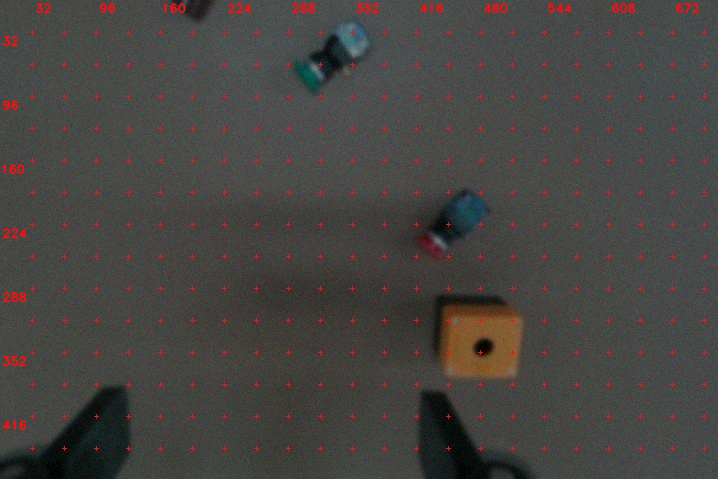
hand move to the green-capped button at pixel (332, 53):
Right by 4cm, up by 19cm, forward by 36cm
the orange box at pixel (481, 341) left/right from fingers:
Right by 20cm
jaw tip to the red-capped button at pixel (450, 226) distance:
41cm
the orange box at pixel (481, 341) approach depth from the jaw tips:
37cm
